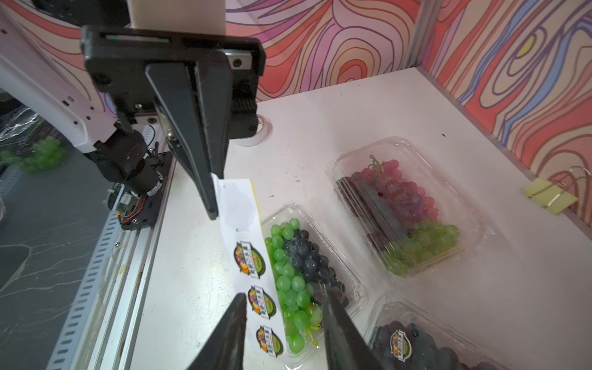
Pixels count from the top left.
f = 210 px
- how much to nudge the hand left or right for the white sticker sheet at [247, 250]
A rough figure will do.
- My estimate is 2 centimetres left.
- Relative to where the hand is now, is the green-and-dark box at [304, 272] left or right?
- Hmm, right.
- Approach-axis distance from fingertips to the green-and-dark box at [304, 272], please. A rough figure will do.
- 15 centimetres along the approach axis.
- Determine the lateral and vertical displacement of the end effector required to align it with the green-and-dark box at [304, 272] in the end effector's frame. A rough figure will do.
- Aligning the claw with the green-and-dark box at [304, 272] in gripper coordinates takes 2 centimetres right and 15 centimetres down.
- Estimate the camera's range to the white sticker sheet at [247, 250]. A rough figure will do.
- The depth is 10 centimetres.
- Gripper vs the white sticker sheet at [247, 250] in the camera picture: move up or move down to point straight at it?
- Go up to aim at the white sticker sheet at [247, 250].
